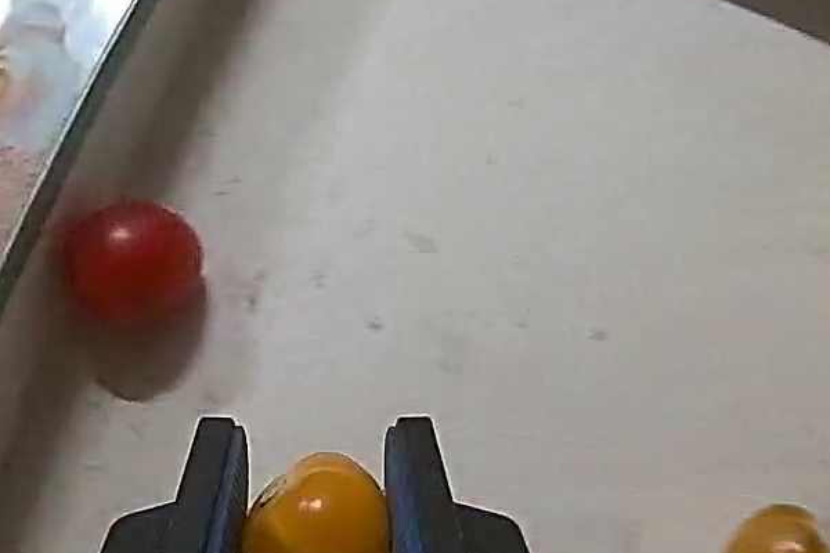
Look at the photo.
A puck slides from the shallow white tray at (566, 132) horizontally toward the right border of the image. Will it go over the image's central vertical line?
No
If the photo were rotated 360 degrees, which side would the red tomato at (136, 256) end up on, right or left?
Left
